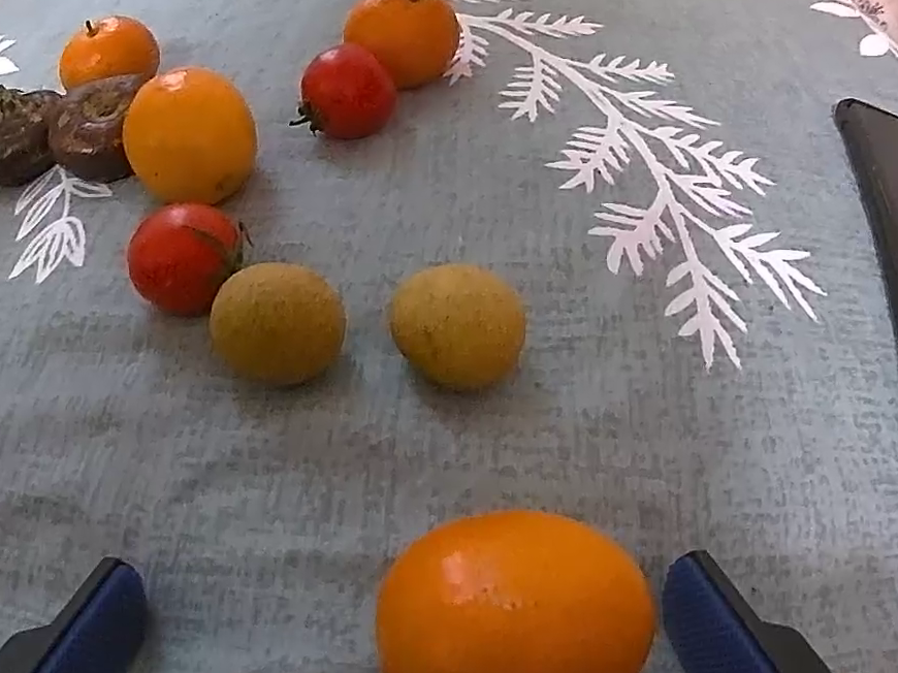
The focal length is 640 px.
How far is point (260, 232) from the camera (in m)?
0.163
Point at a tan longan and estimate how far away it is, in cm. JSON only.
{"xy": [279, 324], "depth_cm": 12.4}
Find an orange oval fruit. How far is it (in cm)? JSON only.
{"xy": [514, 627], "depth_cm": 7.6}
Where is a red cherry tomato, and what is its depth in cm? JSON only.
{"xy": [184, 257], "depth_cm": 13.6}
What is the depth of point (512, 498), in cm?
11.8
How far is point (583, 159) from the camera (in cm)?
17.4
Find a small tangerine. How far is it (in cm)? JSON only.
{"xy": [108, 54], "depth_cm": 19.2}
